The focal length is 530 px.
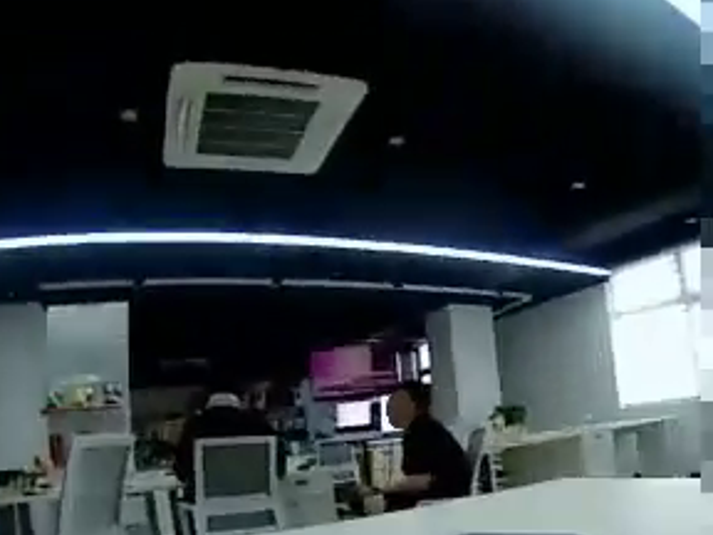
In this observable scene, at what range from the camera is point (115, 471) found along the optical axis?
4.862ft

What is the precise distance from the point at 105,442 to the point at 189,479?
3.973ft

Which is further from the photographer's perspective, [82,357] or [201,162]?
[82,357]

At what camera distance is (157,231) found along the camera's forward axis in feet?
12.649

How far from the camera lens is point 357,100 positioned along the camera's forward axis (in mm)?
2479

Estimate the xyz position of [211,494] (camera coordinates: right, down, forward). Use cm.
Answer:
(-77.4, 104.9, 236.3)

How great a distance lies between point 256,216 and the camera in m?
3.981

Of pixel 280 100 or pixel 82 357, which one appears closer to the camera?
pixel 280 100

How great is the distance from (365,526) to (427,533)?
0.194 m

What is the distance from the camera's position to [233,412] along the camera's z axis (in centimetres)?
262.9

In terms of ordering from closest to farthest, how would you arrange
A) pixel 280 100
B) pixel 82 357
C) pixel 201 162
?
1. pixel 280 100
2. pixel 201 162
3. pixel 82 357

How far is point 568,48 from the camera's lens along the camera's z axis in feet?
7.680

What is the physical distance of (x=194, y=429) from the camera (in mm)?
2504

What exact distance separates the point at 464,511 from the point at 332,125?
2129mm

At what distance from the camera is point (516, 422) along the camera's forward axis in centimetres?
431.3

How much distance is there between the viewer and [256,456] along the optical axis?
2.478 meters

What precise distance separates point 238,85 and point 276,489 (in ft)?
6.390

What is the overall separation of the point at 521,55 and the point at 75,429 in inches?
145.05

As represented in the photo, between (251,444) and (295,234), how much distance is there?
2106 mm

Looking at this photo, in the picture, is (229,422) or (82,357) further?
(82,357)

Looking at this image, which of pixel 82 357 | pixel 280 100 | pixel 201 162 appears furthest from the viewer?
pixel 82 357

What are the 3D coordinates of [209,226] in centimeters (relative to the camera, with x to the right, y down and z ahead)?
(-117.3, -35.6, 403.1)

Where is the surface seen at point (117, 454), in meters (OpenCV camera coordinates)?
(-0.806, 0.528, 1.492)
